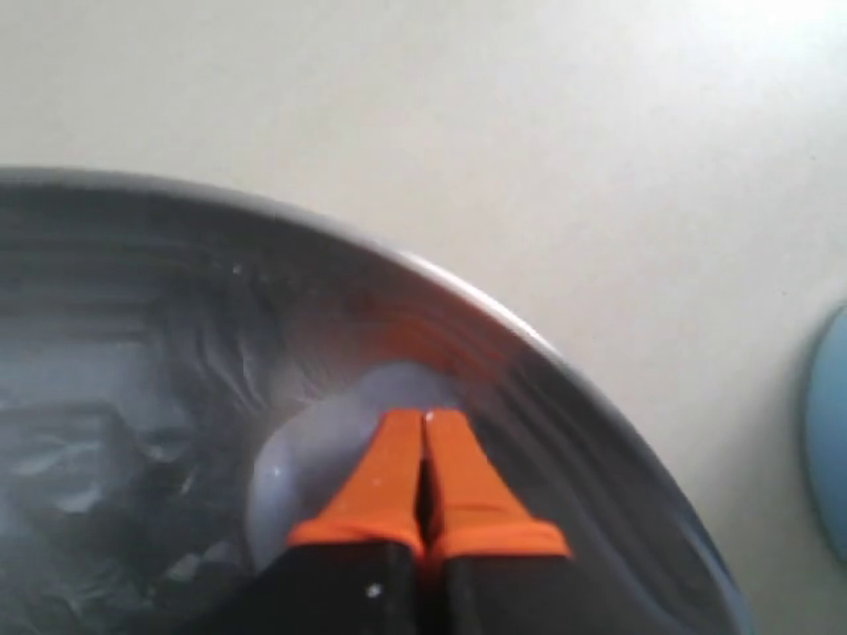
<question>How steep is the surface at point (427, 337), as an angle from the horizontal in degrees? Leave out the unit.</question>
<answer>22</answer>
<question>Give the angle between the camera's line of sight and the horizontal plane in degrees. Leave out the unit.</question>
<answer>72</answer>
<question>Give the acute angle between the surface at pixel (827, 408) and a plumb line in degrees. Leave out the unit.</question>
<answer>0</answer>
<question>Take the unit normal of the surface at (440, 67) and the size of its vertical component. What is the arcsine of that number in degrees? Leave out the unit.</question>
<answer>90</answer>
